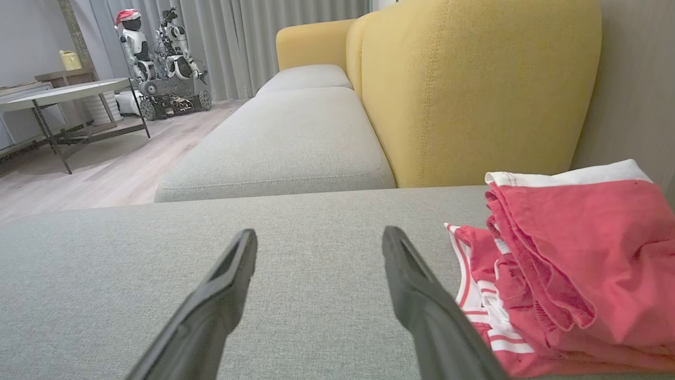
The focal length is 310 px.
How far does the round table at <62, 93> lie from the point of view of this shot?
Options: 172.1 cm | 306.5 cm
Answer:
172.1 cm
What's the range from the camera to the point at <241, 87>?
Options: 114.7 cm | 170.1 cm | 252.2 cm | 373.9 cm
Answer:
373.9 cm
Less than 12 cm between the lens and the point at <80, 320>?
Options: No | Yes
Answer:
No
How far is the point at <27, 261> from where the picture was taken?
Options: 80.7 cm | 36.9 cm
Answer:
36.9 cm
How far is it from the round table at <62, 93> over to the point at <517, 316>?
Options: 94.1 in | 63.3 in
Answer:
94.1 in
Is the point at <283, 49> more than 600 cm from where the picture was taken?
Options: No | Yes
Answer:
No
